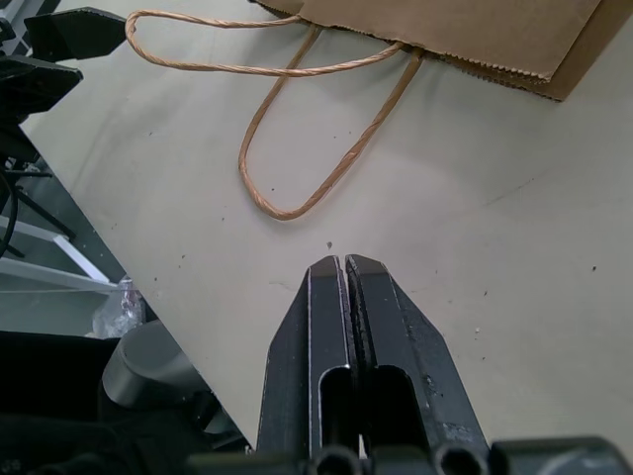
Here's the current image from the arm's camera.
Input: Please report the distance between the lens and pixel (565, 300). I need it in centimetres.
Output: 11.3
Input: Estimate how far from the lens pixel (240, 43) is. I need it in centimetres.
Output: 24.5
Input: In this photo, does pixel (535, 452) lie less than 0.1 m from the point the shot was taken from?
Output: yes
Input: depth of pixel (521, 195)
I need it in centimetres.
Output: 12.7
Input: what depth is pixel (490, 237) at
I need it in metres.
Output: 0.129
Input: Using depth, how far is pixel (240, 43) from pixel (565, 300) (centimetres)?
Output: 22.7
